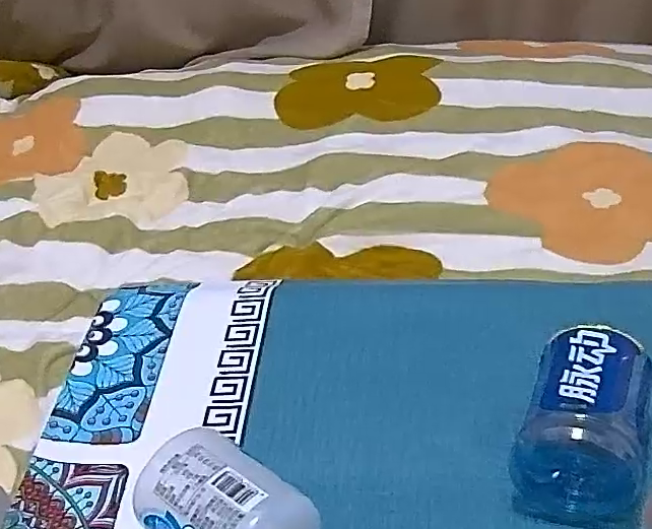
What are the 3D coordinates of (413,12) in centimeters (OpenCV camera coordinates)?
(16.6, -52.0, 149.1)

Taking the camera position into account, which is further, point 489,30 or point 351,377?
point 489,30

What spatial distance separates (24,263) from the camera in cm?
94.7

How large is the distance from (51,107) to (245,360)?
0.99 m

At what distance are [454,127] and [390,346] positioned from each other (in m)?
0.68

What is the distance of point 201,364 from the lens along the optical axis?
47.8 centimetres

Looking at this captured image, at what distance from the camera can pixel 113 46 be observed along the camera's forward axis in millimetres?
1553

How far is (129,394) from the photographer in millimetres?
464

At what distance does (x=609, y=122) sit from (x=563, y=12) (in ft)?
1.63

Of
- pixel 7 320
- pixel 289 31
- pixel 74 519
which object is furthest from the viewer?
pixel 289 31

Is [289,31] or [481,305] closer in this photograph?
[481,305]

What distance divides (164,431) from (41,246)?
2.038ft

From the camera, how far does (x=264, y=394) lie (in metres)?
0.45

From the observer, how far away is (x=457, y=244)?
0.88m

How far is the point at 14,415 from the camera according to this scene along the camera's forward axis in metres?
0.72

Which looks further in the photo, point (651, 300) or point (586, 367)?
point (651, 300)

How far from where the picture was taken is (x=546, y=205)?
0.93m

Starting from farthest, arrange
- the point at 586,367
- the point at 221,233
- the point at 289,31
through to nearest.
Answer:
the point at 289,31 → the point at 221,233 → the point at 586,367

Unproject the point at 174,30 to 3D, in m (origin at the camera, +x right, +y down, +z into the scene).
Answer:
(-0.316, -0.484, 1.491)

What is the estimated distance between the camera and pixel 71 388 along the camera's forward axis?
469 mm

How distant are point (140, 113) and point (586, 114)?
28.16 inches

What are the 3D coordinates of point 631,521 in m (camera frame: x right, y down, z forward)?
(0.154, 0.128, 0.346)

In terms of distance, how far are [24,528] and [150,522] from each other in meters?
0.10
